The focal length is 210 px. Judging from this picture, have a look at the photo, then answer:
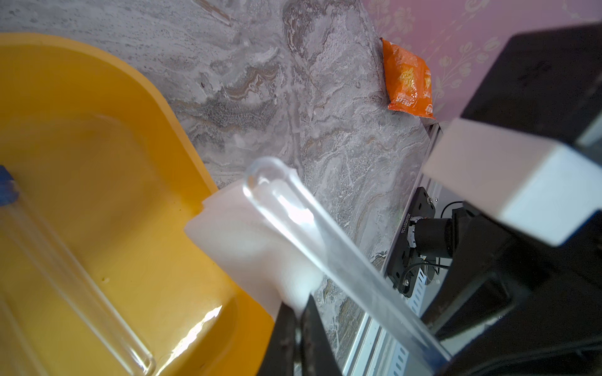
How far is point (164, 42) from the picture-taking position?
0.651 ft

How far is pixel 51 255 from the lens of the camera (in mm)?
138

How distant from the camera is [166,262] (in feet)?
0.571

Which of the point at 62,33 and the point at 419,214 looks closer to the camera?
the point at 62,33

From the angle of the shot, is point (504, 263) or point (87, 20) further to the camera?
point (87, 20)

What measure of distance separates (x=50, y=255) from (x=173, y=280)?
0.251 feet

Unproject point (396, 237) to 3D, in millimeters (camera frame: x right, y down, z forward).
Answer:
(174, 87, 375)

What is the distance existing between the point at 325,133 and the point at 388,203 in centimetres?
17.1

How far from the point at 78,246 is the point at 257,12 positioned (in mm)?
289

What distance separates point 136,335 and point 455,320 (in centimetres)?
22.0

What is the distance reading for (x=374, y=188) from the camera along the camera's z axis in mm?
356

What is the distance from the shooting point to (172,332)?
0.559ft

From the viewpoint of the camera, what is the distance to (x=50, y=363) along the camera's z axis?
0.433ft

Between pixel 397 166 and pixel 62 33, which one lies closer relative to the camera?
pixel 62 33

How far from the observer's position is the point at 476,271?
10.8cm

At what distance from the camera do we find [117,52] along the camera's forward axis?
177 mm

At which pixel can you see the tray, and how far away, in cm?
(98,97), 14.5 cm

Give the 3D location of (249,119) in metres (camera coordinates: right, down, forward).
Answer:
(-0.055, -0.070, 0.239)
